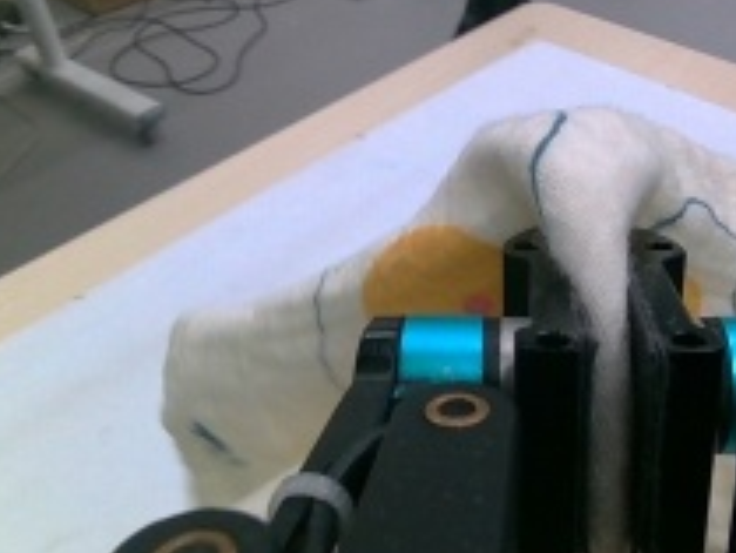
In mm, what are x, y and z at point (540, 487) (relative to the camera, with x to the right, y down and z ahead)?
(18, 22, 80)

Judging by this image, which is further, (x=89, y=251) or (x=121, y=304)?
(x=89, y=251)

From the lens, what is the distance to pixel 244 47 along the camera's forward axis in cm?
205.9

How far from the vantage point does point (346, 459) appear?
71 mm

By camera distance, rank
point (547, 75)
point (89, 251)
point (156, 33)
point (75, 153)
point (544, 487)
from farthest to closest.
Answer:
point (156, 33) > point (75, 153) > point (547, 75) > point (89, 251) > point (544, 487)

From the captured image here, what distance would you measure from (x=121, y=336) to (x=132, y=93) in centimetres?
149.0

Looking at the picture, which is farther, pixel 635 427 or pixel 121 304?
pixel 121 304

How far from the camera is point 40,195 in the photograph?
165.0 cm

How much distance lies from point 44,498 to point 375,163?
0.266 metres

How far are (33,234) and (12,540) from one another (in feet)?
4.341

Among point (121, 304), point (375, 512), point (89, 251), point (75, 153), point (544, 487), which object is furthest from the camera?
point (75, 153)

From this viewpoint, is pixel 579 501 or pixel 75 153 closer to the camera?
pixel 579 501

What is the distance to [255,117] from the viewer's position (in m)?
1.798

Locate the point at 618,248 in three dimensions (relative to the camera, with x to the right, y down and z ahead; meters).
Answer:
(0.031, -0.003, 0.091)

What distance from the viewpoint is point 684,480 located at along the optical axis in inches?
2.97

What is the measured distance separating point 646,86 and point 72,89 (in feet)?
5.276

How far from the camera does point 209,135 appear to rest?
1.765m

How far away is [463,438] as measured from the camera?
67mm

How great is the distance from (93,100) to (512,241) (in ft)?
6.123

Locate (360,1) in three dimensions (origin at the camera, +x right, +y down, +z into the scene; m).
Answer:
(-0.013, -0.794, 2.226)

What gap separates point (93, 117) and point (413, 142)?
1.504m

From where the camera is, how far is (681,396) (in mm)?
73

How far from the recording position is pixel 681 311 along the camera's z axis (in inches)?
3.16
